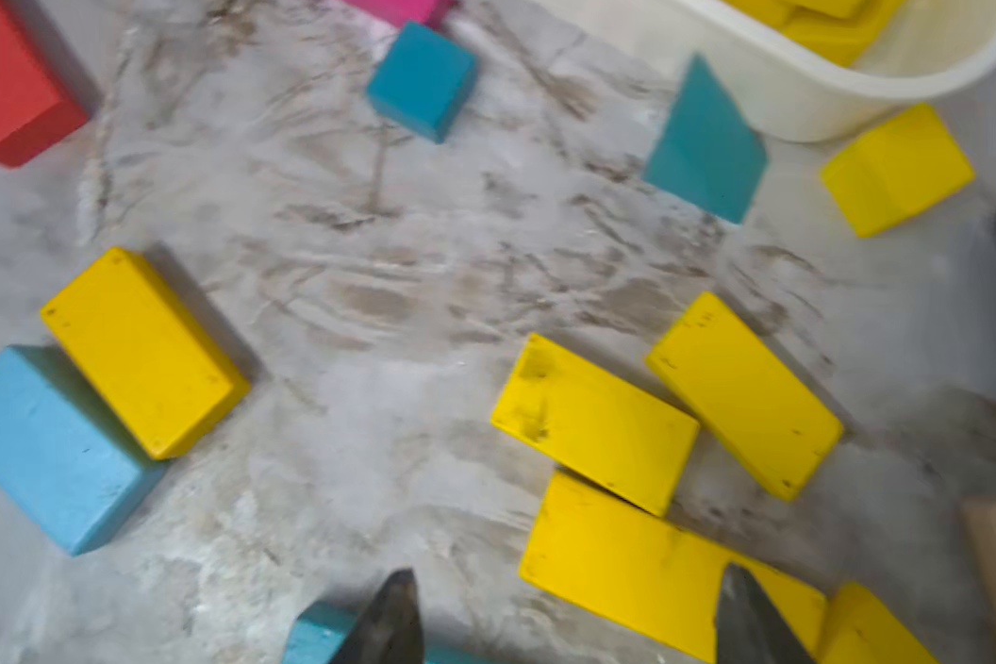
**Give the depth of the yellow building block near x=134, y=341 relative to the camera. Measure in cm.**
19.5 cm

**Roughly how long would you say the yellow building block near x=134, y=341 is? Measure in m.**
0.061 m

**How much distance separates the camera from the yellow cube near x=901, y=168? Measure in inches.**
8.2 in

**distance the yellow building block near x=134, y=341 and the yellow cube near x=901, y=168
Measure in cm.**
24.8 cm

